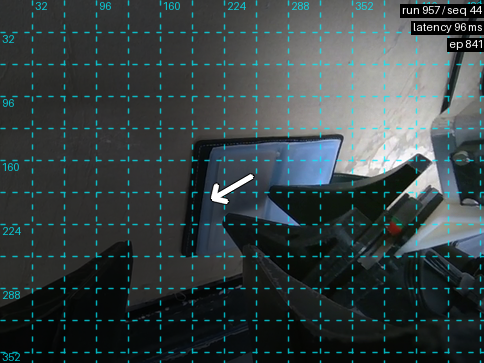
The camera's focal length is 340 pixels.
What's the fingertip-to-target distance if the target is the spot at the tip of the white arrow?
127mm
